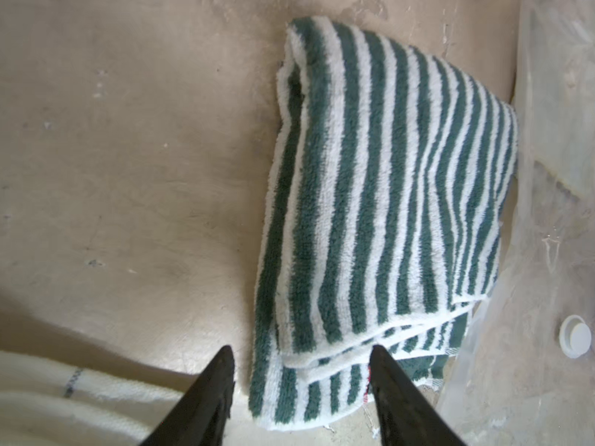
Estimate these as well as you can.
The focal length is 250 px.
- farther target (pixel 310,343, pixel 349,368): pixel 349,368
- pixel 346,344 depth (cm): 12
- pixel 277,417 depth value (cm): 12
